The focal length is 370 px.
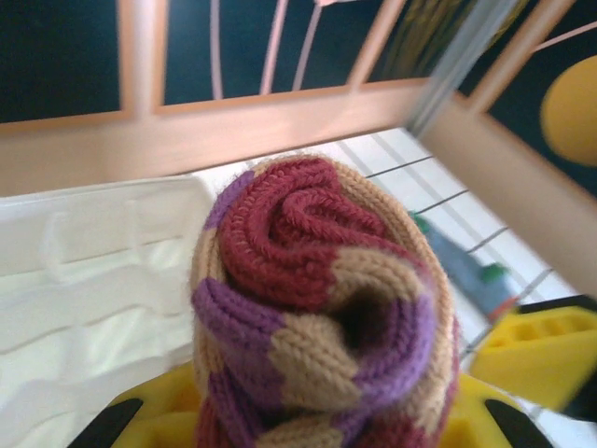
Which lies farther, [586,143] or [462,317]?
[586,143]

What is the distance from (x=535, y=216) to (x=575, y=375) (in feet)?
2.08

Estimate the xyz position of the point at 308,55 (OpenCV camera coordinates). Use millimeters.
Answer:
(15, -229, 494)

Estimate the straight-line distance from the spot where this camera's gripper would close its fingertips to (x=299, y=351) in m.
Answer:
0.04

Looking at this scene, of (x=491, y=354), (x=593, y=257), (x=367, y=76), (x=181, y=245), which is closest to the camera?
(x=491, y=354)

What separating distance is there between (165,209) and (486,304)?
454 mm

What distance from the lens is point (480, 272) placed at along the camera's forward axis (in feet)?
1.86

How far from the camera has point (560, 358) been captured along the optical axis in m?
0.16

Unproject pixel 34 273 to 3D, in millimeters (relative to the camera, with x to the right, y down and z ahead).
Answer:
(-254, 45, 354)

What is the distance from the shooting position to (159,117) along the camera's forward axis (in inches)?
16.69

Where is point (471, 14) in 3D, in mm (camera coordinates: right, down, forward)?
(313, -379, 655)

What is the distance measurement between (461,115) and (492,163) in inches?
4.66

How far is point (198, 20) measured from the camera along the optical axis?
36.9cm

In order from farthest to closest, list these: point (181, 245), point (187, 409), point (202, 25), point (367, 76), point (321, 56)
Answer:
point (367, 76) > point (321, 56) > point (181, 245) > point (202, 25) > point (187, 409)

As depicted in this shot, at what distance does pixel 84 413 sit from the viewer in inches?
12.08

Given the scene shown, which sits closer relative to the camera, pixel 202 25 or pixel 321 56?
pixel 202 25

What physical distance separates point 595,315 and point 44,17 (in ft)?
1.37

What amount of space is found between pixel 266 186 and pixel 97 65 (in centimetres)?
35.7

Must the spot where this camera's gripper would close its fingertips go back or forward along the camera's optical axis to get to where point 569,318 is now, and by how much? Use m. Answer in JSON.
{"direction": "forward", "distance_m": 0.078}

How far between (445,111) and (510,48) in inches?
6.28

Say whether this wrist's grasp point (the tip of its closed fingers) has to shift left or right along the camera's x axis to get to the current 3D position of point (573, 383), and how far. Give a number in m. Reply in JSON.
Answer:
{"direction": "right", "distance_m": 0.129}

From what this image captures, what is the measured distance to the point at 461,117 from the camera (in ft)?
2.49

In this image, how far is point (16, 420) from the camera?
288mm

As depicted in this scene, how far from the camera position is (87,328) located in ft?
1.15

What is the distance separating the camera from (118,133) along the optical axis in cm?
40.7

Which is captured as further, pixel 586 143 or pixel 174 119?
pixel 586 143

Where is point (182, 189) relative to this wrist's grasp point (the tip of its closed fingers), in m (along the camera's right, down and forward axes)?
(-0.118, -0.071, 0.281)
